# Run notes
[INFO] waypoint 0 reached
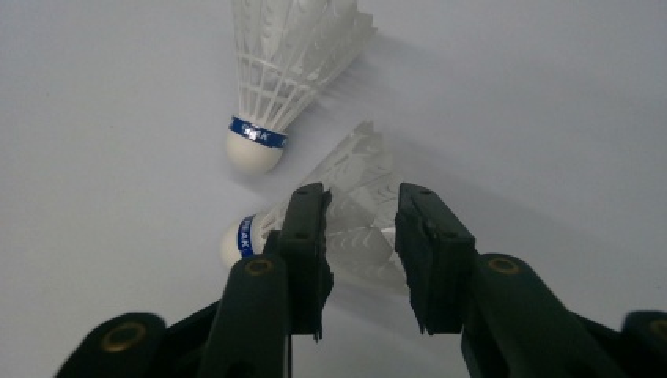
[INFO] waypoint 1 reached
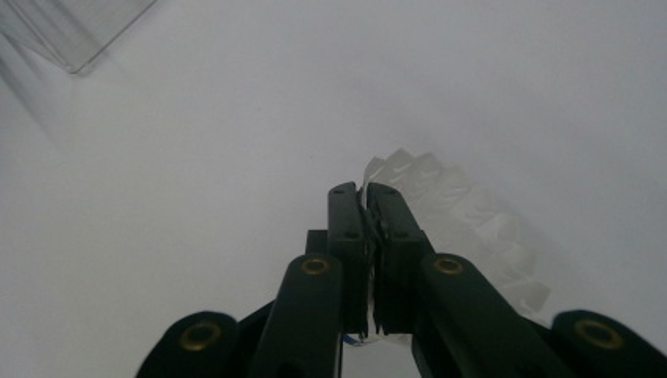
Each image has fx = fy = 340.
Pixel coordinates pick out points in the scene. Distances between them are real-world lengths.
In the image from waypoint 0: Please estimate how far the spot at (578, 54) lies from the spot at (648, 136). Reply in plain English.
Close to 0.046 metres.
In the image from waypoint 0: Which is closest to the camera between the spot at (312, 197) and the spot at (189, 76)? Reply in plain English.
Should be the spot at (312, 197).
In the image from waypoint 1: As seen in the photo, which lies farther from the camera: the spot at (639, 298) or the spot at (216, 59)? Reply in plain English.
My answer is the spot at (216, 59).
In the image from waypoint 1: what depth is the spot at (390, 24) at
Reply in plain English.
The depth is 0.211 metres.
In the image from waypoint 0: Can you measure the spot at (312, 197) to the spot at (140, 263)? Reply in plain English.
I get 0.119 metres.
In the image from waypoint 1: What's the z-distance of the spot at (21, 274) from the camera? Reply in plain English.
0.209 metres, roughly.
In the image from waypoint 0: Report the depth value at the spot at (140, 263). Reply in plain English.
Roughly 0.166 metres from the viewpoint.
